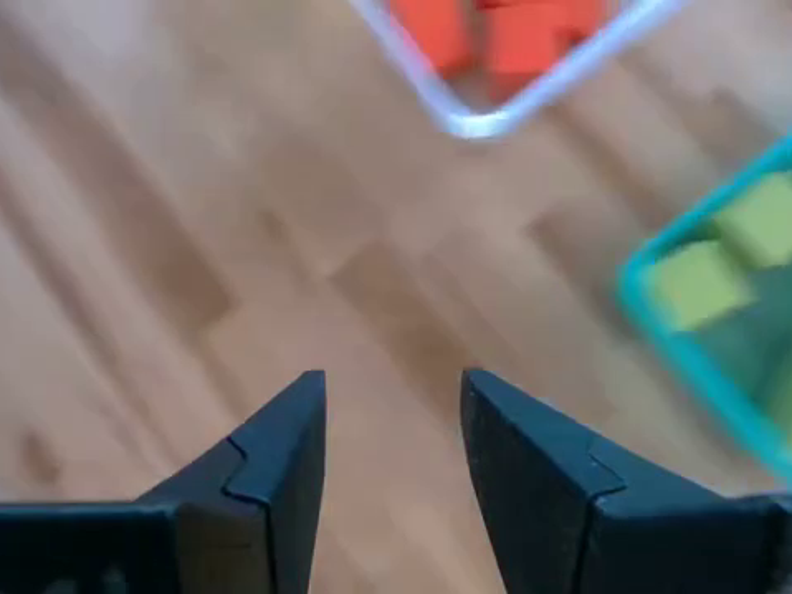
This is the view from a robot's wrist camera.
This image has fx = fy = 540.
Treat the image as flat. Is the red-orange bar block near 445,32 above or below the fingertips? above
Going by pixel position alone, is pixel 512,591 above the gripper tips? no
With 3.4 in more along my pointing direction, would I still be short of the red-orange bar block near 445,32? yes
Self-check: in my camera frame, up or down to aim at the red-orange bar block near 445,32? up
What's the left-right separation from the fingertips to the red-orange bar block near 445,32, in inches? right: 1.4 in
